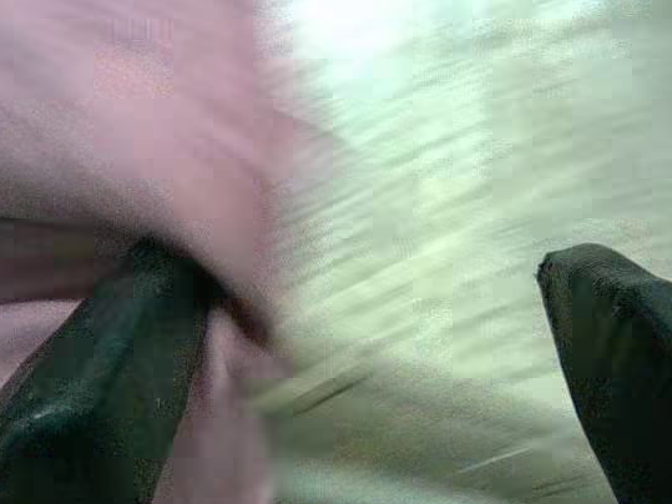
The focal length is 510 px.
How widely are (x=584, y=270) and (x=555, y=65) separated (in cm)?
35.8

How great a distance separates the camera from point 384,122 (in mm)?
246

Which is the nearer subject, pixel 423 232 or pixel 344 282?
pixel 344 282

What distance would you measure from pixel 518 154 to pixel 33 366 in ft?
0.937

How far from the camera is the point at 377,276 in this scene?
20.4 cm

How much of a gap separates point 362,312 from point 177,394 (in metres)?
0.118

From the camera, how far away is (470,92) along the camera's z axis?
300 mm

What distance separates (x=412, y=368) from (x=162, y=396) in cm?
13.4

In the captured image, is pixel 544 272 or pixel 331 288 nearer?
pixel 544 272

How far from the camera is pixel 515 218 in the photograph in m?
0.268

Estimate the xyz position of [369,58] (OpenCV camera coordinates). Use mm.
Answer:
(17, -101, 262)

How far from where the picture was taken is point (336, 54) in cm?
24.9

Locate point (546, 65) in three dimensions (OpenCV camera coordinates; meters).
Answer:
(0.157, -0.139, 0.378)

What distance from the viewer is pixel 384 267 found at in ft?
0.682

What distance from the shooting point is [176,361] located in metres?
0.078

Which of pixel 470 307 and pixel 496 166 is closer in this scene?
pixel 470 307

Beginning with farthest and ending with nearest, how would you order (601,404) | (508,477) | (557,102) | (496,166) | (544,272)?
(557,102) → (496,166) → (508,477) → (544,272) → (601,404)

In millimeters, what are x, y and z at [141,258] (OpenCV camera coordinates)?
(-29, 1, 76)

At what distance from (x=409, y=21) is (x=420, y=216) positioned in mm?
139

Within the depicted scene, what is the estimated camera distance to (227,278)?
8.2 cm

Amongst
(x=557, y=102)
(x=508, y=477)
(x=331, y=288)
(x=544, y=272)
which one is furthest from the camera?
(x=557, y=102)

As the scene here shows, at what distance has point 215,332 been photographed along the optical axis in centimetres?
10.5

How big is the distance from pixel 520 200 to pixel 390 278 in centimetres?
11.3
